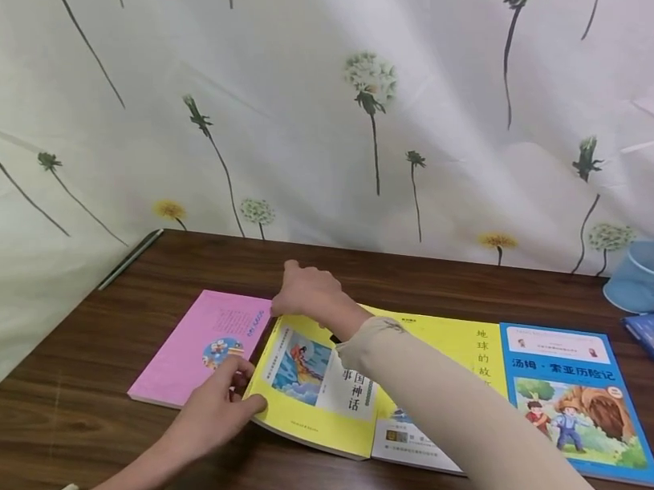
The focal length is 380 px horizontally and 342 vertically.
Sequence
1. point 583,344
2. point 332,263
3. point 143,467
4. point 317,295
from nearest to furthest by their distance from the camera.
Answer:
point 143,467
point 317,295
point 583,344
point 332,263

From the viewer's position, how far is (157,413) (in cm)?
49.9

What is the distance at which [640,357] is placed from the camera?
1.722ft

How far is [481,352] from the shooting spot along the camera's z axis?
53.6 centimetres

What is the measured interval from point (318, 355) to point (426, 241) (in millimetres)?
314

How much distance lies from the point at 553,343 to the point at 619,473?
0.19 metres

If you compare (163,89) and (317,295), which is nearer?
(317,295)

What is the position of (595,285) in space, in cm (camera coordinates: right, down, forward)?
(47.4, 7.9, 65.1)

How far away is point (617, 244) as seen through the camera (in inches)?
24.05

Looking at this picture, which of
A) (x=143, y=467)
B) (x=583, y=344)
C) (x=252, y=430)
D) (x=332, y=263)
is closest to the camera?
(x=143, y=467)

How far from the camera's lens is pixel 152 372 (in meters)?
0.53

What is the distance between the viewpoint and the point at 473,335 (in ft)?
1.84

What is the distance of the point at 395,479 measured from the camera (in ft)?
1.37

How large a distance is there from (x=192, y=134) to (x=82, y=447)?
0.50 meters

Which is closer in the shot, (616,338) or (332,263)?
(616,338)

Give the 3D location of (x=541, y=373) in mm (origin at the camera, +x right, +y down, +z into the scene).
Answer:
(293, 195, 501)

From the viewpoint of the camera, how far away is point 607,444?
42.3 cm

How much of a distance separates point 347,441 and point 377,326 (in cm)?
18.2

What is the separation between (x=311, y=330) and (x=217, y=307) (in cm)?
17.2

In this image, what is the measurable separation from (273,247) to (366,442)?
43.9cm

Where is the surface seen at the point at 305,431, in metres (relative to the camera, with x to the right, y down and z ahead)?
(-0.024, 0.238, 0.433)

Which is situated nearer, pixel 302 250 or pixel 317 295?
pixel 317 295

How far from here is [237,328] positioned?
588mm
